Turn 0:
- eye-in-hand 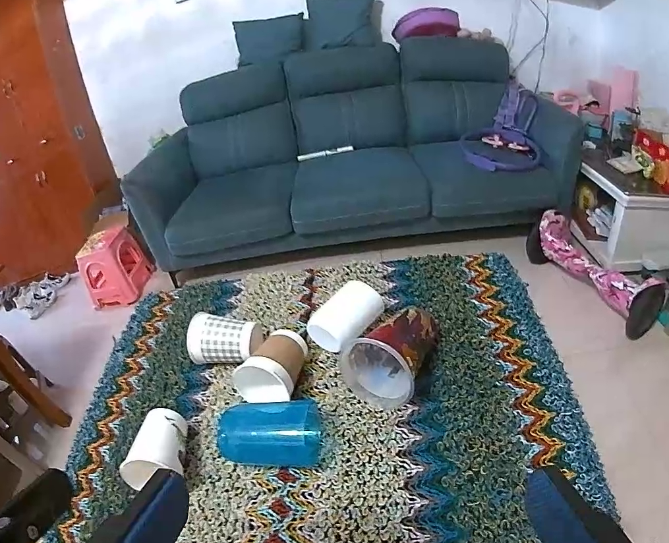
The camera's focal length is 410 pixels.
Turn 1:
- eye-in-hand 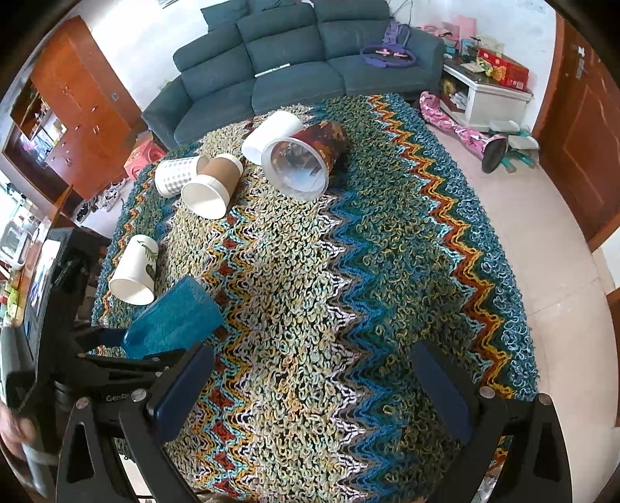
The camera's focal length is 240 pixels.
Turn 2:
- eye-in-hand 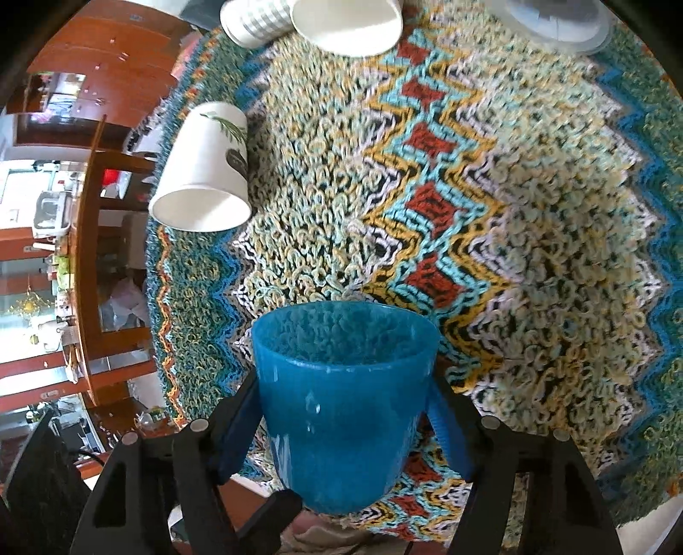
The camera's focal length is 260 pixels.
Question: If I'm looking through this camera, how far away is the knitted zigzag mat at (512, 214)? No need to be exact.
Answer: 0.1 meters.

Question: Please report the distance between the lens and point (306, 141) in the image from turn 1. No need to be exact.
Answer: 0.2 meters.

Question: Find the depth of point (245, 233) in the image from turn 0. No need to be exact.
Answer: 1.6 meters.

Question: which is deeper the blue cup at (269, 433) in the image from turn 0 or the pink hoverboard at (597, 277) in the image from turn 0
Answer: The pink hoverboard.

